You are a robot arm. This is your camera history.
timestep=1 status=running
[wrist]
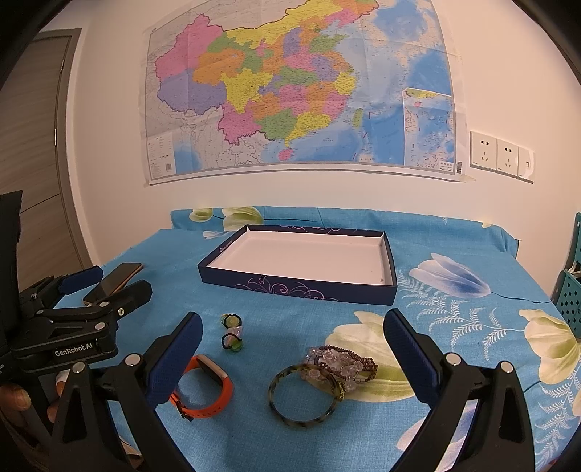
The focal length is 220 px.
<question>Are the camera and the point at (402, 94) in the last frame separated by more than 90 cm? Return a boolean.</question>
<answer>false</answer>
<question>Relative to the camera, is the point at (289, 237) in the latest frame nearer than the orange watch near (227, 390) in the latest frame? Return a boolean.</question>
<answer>false</answer>
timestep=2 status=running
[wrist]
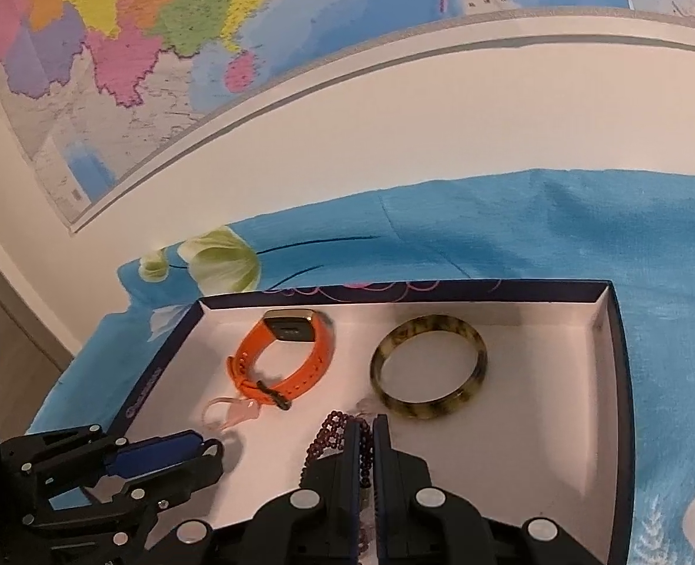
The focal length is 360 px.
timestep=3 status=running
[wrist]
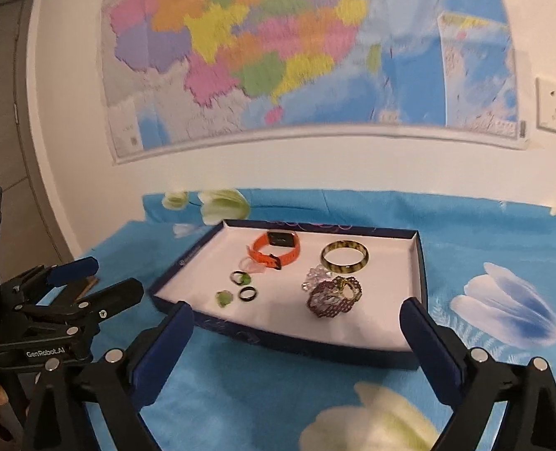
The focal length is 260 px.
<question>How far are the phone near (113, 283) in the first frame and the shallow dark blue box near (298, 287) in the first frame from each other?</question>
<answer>35.8 cm</answer>
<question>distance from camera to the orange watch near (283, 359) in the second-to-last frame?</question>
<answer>22.8 cm</answer>
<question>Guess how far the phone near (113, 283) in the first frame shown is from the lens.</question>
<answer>32.7 cm</answer>
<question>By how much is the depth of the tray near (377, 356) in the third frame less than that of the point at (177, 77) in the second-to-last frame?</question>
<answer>9.5 cm</answer>
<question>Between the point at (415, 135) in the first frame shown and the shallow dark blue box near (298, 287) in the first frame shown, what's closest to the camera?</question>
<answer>the shallow dark blue box near (298, 287) in the first frame shown</answer>
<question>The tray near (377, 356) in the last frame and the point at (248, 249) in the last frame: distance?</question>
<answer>22.4 cm</answer>
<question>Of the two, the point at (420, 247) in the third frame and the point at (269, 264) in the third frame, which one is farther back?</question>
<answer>the point at (269, 264) in the third frame</answer>
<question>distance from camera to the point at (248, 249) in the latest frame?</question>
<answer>34.7 cm</answer>
